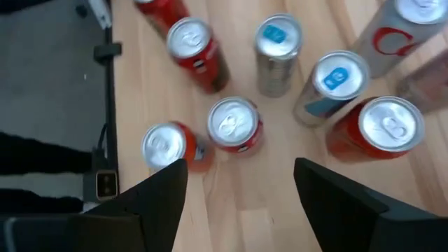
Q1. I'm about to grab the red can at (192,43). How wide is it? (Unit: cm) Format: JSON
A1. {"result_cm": 5.2}

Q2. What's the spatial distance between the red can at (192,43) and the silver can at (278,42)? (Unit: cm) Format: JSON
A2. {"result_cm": 10.3}

